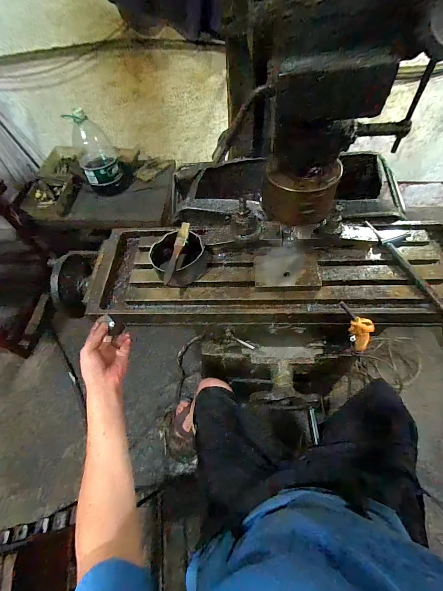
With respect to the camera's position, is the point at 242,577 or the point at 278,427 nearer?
the point at 242,577

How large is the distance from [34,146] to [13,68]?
14.81 inches

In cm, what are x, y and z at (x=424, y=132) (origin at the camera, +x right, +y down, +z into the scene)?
(109.4, -87.9, 149.6)

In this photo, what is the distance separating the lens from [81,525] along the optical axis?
0.332 metres

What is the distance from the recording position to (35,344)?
1.505 metres

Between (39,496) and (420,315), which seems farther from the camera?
(39,496)

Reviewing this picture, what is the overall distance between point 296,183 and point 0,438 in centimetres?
159.3

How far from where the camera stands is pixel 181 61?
130.3 centimetres

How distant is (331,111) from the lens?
385 millimetres

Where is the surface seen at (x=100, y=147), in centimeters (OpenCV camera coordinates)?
(-57.3, -69.7, 130.7)

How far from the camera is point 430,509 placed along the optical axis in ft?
3.490

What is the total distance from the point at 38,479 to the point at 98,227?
4.047 ft

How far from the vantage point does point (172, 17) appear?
1171 mm

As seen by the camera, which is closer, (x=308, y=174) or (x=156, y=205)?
(x=308, y=174)

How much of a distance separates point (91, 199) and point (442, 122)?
73.46 inches

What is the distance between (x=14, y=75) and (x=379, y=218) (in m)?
1.894

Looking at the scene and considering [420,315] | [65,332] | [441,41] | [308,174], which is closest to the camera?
[441,41]

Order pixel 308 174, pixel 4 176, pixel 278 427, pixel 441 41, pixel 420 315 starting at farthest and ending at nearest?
pixel 4 176 → pixel 278 427 → pixel 420 315 → pixel 308 174 → pixel 441 41

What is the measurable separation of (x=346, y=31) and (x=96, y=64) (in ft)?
5.214

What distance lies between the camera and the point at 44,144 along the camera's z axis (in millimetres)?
1694

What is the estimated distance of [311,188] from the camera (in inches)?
17.76

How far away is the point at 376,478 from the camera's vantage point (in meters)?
0.543

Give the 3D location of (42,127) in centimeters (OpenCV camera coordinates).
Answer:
(-104.4, -97.7, 161.5)
